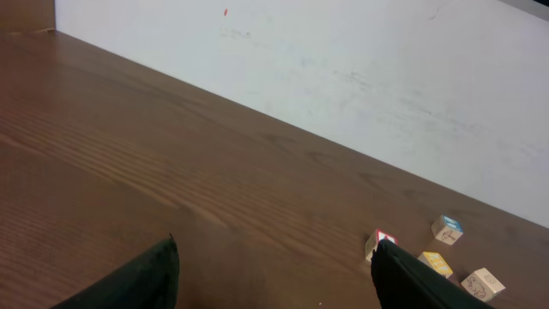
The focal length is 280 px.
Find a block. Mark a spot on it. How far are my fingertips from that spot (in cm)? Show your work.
Where the fingertips would meet: at (273, 253), depth ~ 9.5 cm
Block: at (447, 230), depth ~ 43.5 cm
Ahead = object depth - fingertip depth = 43.5 - 9.5 = 34.0 cm
Right of the fingertips ~ 27.0 cm
Down from the fingertips ~ 8.5 cm
Straight-line distance = sqrt(ahead**2 + right**2 + down**2) = sqrt(34.0**2 + 27.0**2 + 8.5**2) = 44.2 cm
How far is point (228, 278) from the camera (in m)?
0.27
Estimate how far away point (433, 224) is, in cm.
46.5
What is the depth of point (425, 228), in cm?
46.0
